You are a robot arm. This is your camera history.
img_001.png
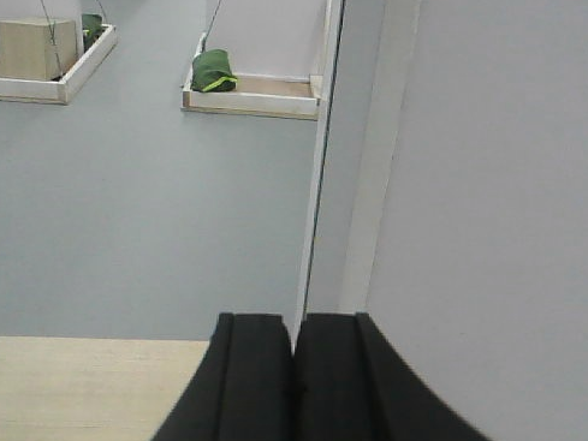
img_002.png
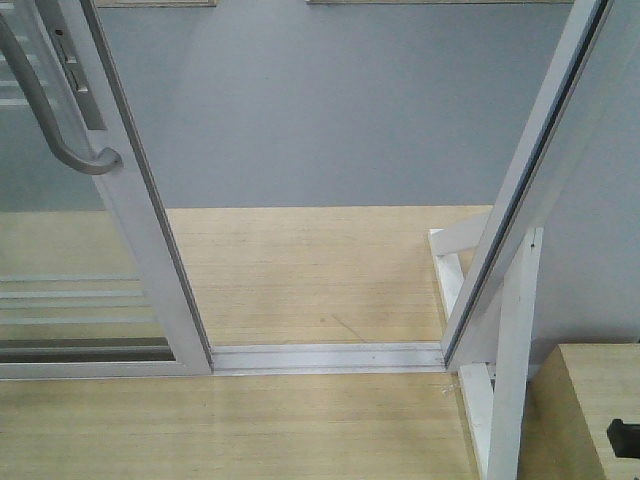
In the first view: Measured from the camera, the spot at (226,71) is 107.8 inches away.
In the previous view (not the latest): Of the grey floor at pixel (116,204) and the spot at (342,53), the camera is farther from the grey floor at pixel (116,204).
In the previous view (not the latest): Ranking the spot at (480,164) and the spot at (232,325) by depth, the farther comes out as the spot at (480,164).
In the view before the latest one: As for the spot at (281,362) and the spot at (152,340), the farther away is the spot at (152,340).
